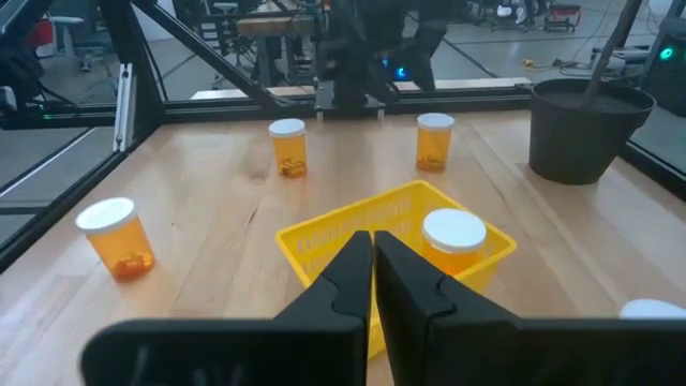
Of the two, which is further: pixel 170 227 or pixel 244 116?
pixel 244 116

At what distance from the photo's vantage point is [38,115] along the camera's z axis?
25.63 inches

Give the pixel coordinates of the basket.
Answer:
[397,232]

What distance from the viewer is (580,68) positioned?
11.273ft

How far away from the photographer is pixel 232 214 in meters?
0.40

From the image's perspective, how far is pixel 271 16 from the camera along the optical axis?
5.749 ft

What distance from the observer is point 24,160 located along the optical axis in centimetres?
233.1

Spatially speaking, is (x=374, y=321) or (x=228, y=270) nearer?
(x=374, y=321)

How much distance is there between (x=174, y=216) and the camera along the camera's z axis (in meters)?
0.41

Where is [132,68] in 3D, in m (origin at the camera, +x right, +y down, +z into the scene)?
(-0.353, -0.210, 0.583)

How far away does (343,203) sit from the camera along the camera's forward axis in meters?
0.41

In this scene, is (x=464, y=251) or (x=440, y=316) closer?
(x=440, y=316)

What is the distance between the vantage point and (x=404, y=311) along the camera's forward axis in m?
0.07

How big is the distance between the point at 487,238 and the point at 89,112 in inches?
29.22

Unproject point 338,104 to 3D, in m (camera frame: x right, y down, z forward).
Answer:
(-0.006, -0.156, 0.619)

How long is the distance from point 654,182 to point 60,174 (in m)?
2.77

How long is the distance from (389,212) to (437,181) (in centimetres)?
14.1

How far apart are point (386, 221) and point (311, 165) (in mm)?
194
